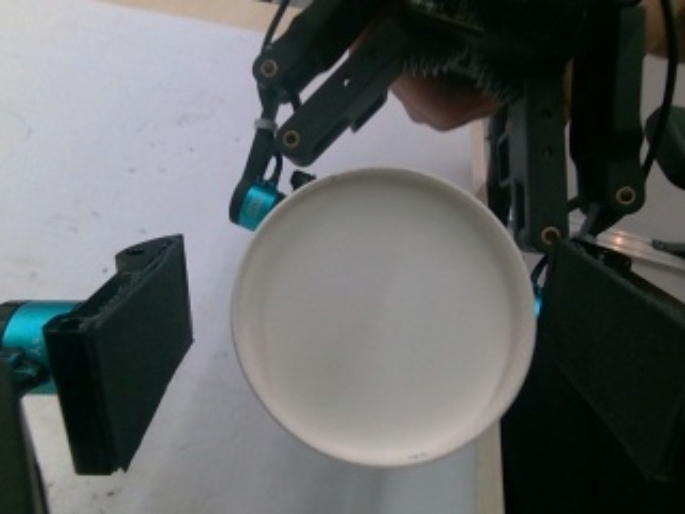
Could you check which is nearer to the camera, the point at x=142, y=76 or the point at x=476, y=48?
The point at x=476, y=48.
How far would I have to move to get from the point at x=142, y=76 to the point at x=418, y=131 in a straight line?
~9.0 inches.
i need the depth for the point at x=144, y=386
~3.2 inches.
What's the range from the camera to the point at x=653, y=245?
~47.3 inches.
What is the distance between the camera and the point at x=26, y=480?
~1.8 inches.
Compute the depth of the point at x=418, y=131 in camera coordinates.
~14.5 inches.
